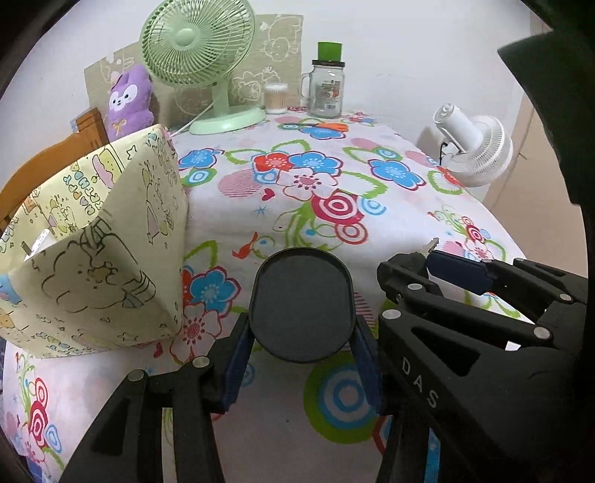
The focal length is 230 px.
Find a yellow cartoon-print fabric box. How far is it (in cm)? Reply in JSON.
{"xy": [106, 287], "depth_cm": 7.5}
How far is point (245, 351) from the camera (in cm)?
9.7
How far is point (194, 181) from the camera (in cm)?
25.6
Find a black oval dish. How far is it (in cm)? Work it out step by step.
Location: (302, 304)
Opposite edges: (250, 305), (354, 305)
Span in pixels = 354 − 250 = 104 px
True span ≈ 5.5 cm
Distance = focal length × true span / span in pixels = 230 × 5.5 / 104 = 12.2 cm
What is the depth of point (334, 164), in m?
0.283
